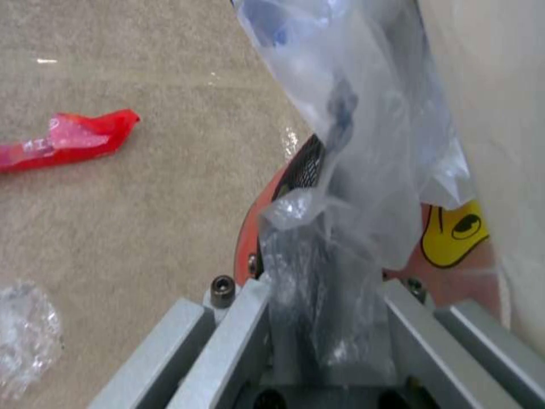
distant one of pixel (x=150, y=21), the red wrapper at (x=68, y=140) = pixel (x=150, y=21)
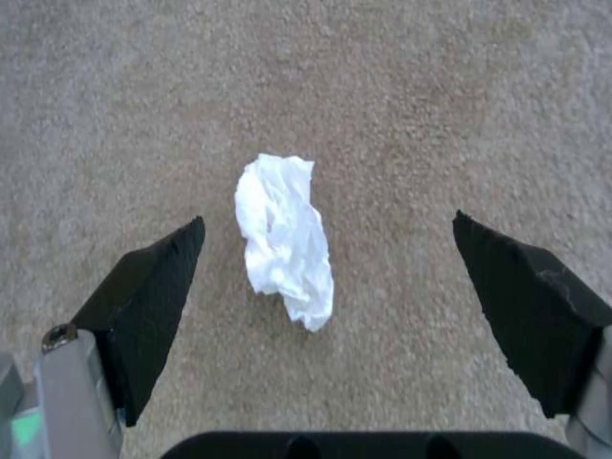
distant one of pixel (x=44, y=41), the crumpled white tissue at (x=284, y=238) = pixel (x=44, y=41)
